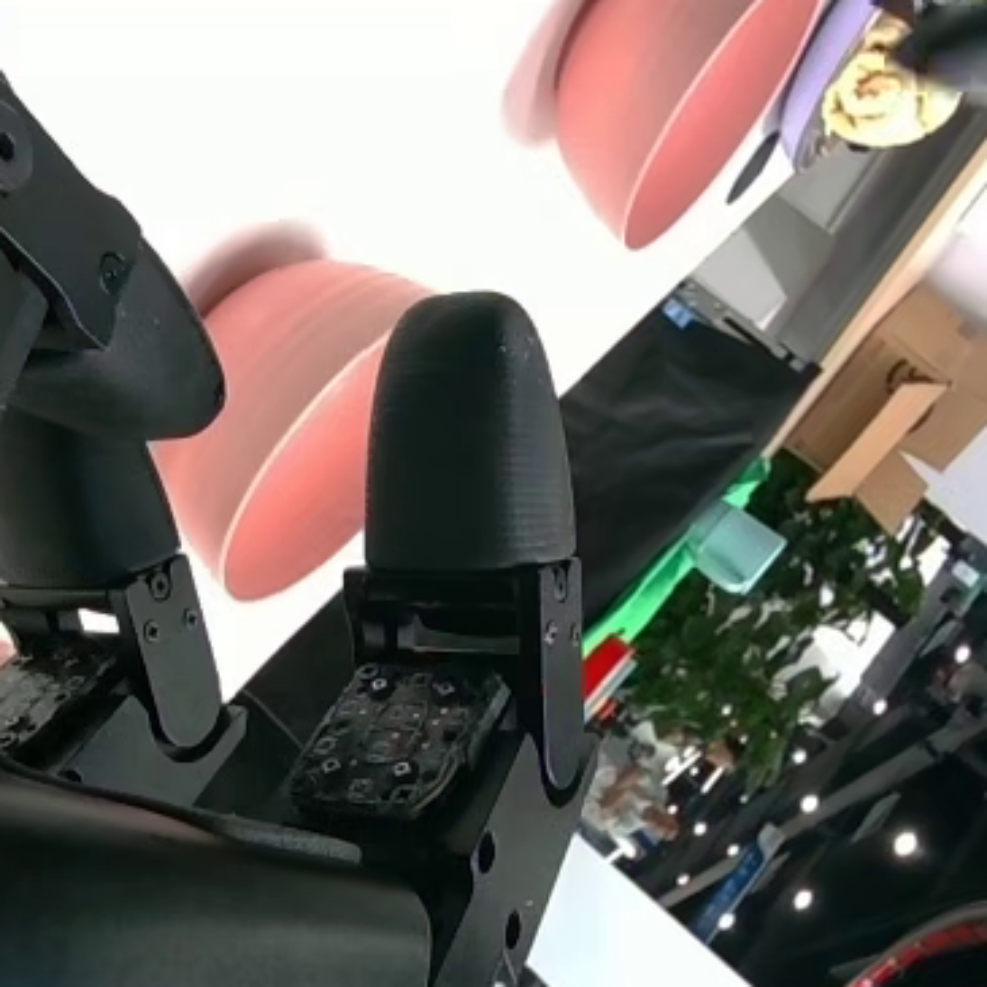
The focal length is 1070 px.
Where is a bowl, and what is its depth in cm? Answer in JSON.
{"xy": [279, 501], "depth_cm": 42.1}
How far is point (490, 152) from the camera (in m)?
0.43
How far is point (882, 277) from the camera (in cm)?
197.2
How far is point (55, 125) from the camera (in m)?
0.23
